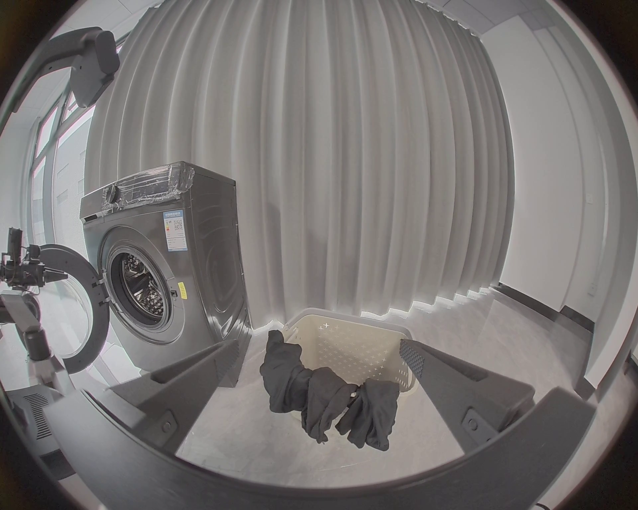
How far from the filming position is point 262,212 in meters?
0.851

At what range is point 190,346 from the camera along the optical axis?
18.69 inches

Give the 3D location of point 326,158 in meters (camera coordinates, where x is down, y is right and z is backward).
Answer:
(-0.458, 0.034, -0.764)

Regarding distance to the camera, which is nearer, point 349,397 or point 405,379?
point 349,397

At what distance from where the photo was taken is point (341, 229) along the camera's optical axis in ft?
3.015

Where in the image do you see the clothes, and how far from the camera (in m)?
[319, 395], 0.302 m

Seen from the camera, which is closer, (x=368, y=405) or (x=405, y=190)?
(x=368, y=405)

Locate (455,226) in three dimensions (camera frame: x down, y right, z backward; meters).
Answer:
(-0.190, 0.942, -0.997)

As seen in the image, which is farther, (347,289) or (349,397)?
(347,289)

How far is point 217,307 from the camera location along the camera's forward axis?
0.526 m

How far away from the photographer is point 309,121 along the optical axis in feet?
2.444

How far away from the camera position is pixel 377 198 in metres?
0.888

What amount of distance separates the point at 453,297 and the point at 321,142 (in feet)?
4.670

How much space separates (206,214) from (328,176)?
0.560m

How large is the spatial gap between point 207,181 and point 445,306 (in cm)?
161.6

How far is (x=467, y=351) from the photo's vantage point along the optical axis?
674 millimetres

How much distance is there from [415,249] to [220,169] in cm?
117.7

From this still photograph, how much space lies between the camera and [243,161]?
28.15 inches
